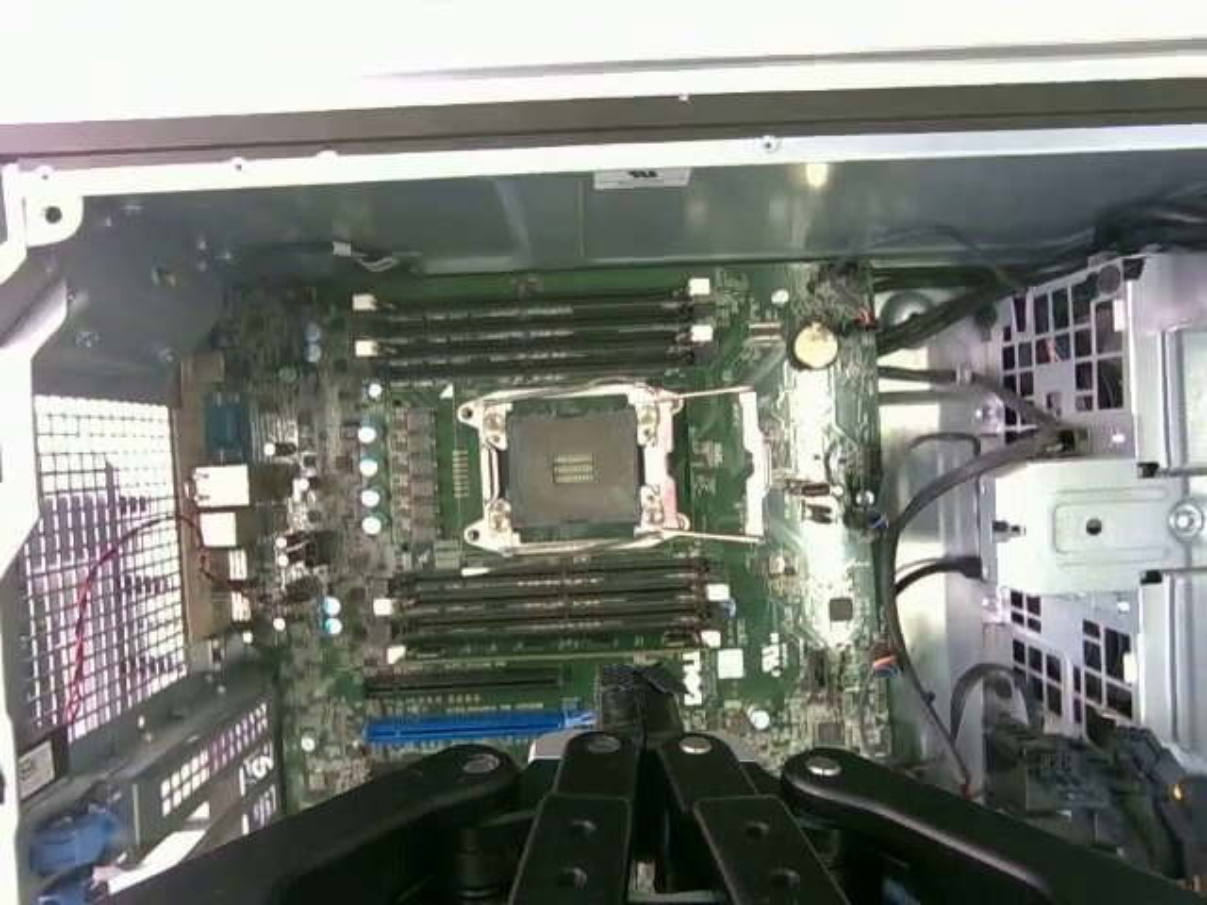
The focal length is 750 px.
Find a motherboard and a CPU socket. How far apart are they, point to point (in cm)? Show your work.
Motherboard: at (530, 481), depth ≈ 34.0 cm
CPU socket: at (576, 470), depth ≈ 34.0 cm
Offset across the image ≈ 2.1 cm
Depth offset = 34.0 − 34.0 = 0.0 cm
Total distance = √(offset across the image² + depth offset²) = √(2.1² + 0.0²) = 2.1 cm
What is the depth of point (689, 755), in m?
0.104
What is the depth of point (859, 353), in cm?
34.4
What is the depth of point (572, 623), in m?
0.340
